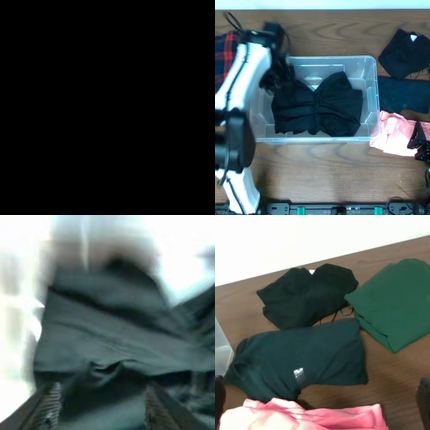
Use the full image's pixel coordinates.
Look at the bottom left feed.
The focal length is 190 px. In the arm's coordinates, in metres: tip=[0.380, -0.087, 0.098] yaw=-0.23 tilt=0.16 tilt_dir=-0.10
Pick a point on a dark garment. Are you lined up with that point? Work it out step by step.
Dark garment: at (113, 334)
Going straight down, the gripper lands at: (79, 310)
Offset right in the picture ≈ 0.034 m
Offset up in the picture ≈ -0.026 m
Picture right, in the arm's axes = (cos(yaw), sin(yaw)) = (cos(-0.23), sin(-0.23)) = (0.974, -0.228)
Picture up, in the arm's axes = (-sin(yaw), cos(yaw)) = (0.228, 0.974)
Move = offset right × picture right + offset up × picture up = 0.034 × (0.974, -0.228) + (-0.026) × (0.228, 0.974) = (0.027, -0.033) m
Target = tip + move = (0.380, -0.087) + (0.027, -0.033) = (0.407, -0.120) m
Length of the move = √(0.027² + (-0.033)²) = 0.043 m
Lined up (within 0.02 m)? 0.043 ≥ 0.02, so no
